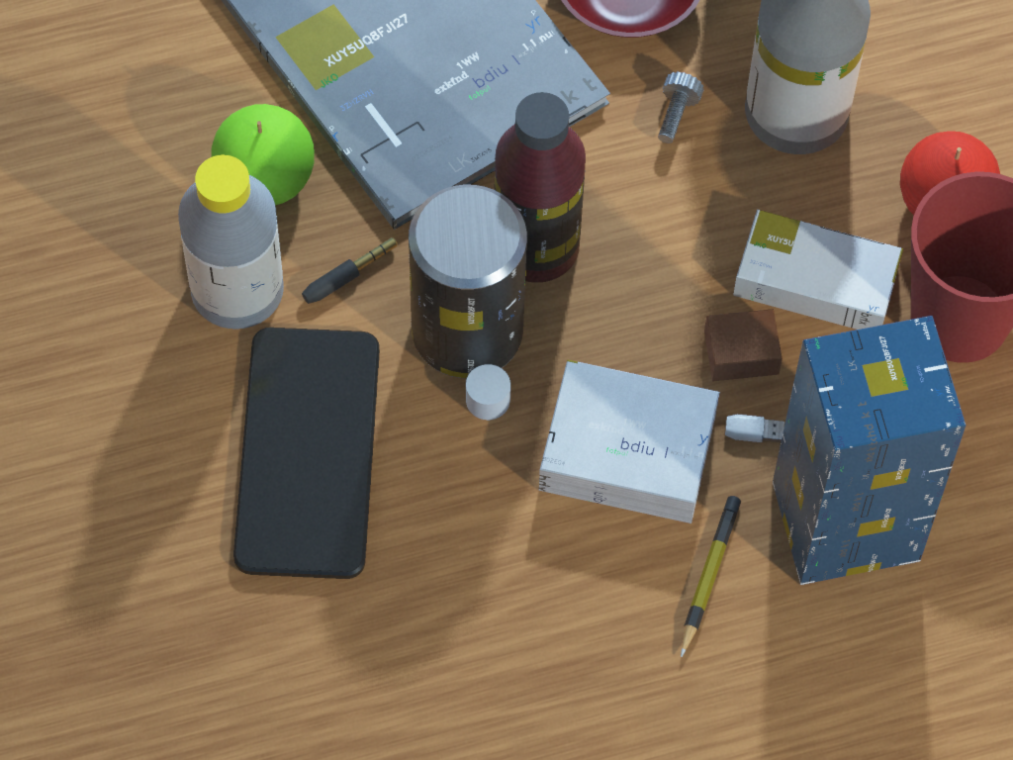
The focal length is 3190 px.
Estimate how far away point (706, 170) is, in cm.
193.7
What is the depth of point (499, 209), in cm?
178.4
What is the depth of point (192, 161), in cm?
193.5
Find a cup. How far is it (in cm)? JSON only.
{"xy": [967, 261], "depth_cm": 189.0}
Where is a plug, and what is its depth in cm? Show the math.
Location: (344, 273)
Opposite edges: (304, 299), (395, 241)
Apparent size = sqrt((395 - 304)^2 + (299 - 241)^2) = 108 px
Real size: about 6.6 cm
Depth = focal length * real size / apparent size = 3190 * 6.6 / 108 = 194.9 cm
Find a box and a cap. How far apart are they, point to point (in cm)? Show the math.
Box: at (628, 441), depth: about 182.4 cm
Cap: at (488, 392), depth: about 184.7 cm
Difference across the image: about 8.5 cm
Depth difference = 184.7 - 182.4 = 2.3 cm
Distance = sqrt(difference across the image^2 + depth difference^2) = sqrt(8.5^2 + 2.3^2) = 8.8 cm
